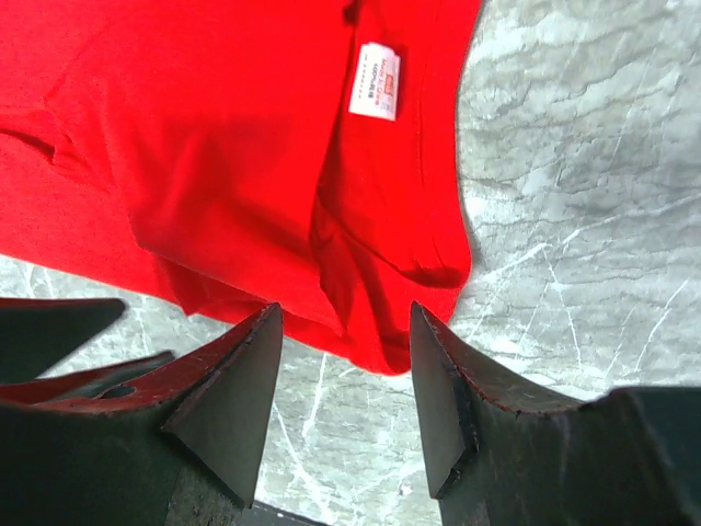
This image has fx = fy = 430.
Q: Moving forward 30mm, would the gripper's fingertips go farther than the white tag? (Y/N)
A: N
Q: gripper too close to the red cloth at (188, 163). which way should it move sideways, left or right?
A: right
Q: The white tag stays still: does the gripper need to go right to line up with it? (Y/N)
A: Y
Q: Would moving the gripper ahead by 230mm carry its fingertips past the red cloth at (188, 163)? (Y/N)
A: Y
